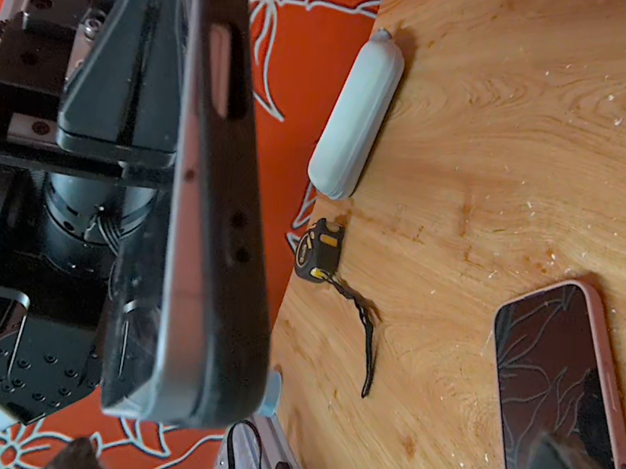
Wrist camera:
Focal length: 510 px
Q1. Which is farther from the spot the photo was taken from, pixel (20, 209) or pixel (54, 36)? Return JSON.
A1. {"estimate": "pixel (20, 209)"}

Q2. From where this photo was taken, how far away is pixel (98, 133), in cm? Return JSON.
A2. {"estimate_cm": 19.0}

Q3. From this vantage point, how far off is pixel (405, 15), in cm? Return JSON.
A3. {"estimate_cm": 60.9}

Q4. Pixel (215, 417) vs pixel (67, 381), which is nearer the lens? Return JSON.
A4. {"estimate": "pixel (215, 417)"}

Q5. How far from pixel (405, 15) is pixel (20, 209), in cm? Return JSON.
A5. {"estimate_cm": 50.0}

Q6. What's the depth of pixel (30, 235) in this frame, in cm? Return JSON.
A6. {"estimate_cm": 27.1}

